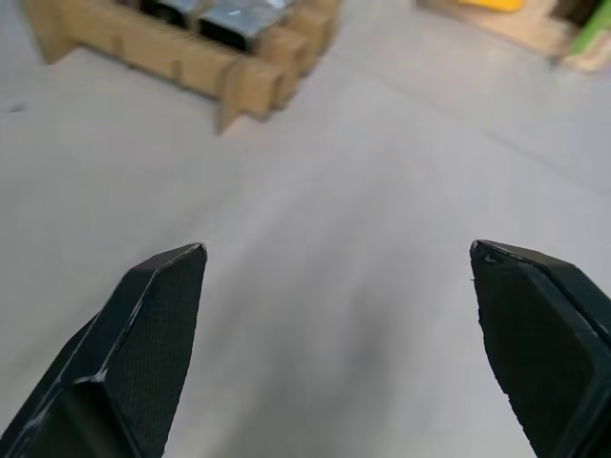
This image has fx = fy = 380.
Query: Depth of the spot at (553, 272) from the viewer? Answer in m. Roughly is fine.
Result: 0.07 metres
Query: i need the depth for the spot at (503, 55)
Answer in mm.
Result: 378 millimetres
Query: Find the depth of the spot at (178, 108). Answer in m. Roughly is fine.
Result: 0.26 metres
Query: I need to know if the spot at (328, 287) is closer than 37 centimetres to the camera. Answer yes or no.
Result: Yes
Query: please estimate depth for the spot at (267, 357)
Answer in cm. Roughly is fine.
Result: 17 centimetres
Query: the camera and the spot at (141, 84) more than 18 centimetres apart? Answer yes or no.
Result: Yes
